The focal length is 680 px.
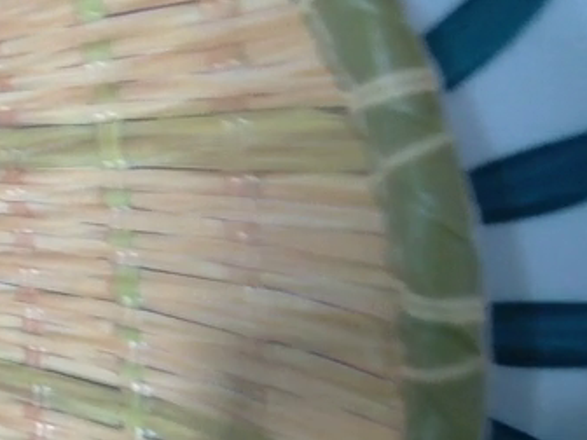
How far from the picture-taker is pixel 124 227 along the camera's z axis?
0.109m

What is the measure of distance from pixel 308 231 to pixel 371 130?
1.6cm

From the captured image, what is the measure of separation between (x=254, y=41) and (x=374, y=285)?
0.033 m

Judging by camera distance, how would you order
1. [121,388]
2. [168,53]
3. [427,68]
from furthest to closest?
[121,388] → [168,53] → [427,68]

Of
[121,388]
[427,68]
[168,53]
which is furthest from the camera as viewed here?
[121,388]

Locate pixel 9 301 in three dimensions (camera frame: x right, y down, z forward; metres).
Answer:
(-0.055, 0.016, 0.129)

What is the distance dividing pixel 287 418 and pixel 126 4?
62mm

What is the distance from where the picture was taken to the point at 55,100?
11.2 cm

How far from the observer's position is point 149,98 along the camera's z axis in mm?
100

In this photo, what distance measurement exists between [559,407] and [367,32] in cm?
5.1

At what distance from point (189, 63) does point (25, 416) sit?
8.0cm

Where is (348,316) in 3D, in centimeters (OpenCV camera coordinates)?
(0.7, 1.2, 8.1)

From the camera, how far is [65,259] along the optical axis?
0.119 metres

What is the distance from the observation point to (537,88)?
3.20 inches

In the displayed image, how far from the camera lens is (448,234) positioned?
70 mm

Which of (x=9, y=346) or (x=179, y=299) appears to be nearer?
(x=179, y=299)

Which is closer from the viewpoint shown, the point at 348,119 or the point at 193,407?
the point at 348,119

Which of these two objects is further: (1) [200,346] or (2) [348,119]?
(1) [200,346]

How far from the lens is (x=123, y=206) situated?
0.356 feet

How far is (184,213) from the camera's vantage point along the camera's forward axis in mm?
100

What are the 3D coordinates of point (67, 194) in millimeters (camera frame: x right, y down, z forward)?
(-39, -4, 116)

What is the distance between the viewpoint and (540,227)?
83 millimetres
